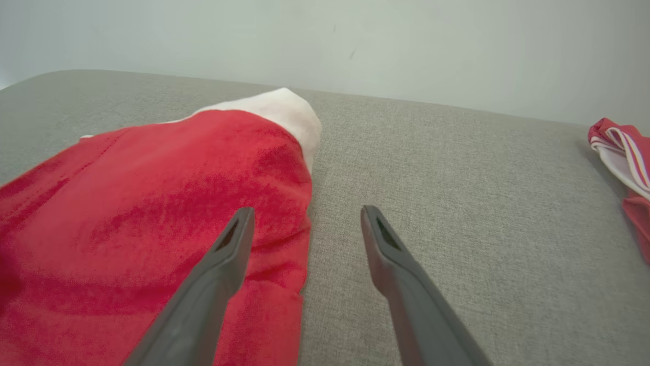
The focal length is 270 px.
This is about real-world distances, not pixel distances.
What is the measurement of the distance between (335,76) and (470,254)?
418 mm

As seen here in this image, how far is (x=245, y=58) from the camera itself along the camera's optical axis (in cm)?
51.9

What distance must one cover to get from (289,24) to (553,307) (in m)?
0.498

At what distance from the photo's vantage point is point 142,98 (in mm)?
357

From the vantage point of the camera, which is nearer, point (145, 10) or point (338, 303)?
point (338, 303)

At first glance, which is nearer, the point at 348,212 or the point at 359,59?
the point at 348,212

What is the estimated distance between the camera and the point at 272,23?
18.50 inches

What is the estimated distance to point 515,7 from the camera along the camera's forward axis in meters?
0.376

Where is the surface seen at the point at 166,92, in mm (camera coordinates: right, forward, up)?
(-220, 371, 126)

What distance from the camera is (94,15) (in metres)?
0.541

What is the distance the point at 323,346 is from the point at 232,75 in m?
0.549

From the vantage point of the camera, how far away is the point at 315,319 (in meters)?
0.128

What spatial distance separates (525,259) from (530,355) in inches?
2.08

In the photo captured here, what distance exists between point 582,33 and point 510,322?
444 millimetres

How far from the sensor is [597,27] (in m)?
0.360

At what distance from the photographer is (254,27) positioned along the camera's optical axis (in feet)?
1.578

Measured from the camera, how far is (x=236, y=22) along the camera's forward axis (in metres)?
0.483

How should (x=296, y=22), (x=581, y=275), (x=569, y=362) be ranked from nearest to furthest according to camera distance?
(x=569, y=362), (x=581, y=275), (x=296, y=22)

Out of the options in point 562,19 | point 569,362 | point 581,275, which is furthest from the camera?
point 562,19

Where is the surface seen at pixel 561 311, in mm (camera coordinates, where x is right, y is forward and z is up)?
(118, 128, -64)

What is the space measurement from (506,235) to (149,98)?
1.370 feet

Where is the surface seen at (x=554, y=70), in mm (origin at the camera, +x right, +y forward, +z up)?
(335, 403, 164)
